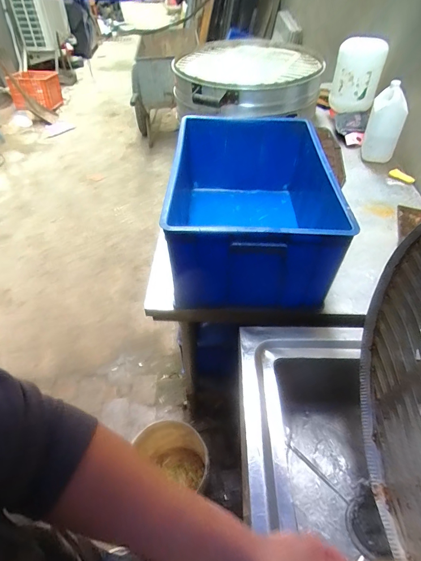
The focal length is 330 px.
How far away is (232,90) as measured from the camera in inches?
46.30

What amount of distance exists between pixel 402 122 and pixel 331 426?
0.969m

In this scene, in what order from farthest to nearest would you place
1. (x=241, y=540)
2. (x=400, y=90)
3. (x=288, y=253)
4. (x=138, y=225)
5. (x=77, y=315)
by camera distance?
1. (x=138, y=225)
2. (x=77, y=315)
3. (x=400, y=90)
4. (x=288, y=253)
5. (x=241, y=540)

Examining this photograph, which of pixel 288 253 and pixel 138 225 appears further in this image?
pixel 138 225

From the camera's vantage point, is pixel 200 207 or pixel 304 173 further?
pixel 200 207

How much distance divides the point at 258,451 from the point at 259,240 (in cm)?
36.1

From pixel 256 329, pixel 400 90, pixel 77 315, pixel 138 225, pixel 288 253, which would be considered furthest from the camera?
pixel 138 225

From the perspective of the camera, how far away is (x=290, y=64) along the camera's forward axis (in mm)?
1346

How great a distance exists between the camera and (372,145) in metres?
1.159

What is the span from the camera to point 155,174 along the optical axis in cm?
266.2

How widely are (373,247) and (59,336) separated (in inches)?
61.20

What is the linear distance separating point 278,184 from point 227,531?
37.79 inches

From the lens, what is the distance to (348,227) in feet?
1.928

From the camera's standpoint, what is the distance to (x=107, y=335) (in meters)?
1.688

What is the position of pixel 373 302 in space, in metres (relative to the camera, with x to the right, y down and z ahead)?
(0.315, 0.043, 0.642)

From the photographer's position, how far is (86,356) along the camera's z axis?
1.641 meters

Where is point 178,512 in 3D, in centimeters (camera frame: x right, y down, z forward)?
(-2.9, 21.3, 30.6)

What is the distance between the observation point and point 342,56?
121.5cm

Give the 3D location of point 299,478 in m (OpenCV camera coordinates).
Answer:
(0.191, 0.425, 0.716)

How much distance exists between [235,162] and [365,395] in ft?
2.461

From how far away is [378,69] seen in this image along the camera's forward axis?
1210 millimetres

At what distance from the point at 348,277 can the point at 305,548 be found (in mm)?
607

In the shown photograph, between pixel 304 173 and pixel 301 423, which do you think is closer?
pixel 301 423
